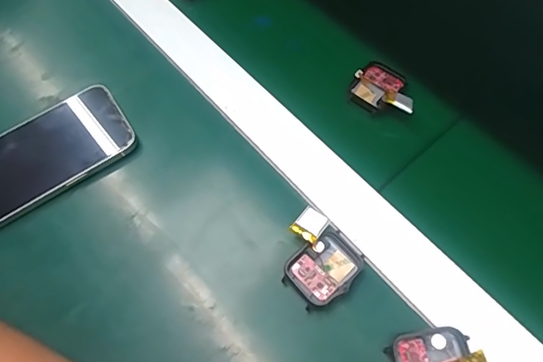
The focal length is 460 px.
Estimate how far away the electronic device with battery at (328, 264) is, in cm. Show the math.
Opposite edges: (290, 226), (348, 290)
Real size: about 5.6 cm
Size in the image = sqrt((348 - 290)^2 + (290 - 226)^2) = 86 px
Depth = focal length * real size / size in the image = 460 * 5.6 / 86 = 30.0 cm
